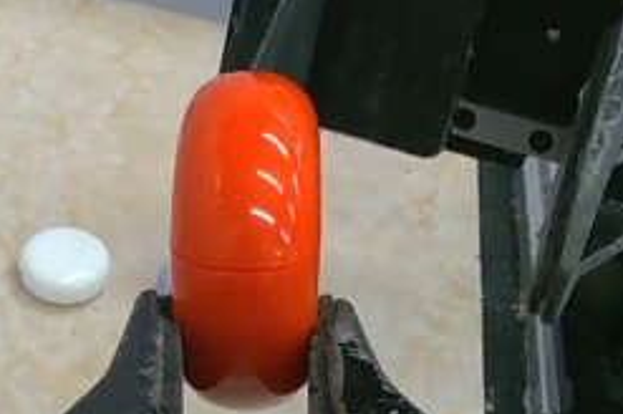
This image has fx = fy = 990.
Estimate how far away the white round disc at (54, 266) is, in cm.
52.2
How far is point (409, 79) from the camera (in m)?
0.240
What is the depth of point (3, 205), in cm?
57.8
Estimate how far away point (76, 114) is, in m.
0.663
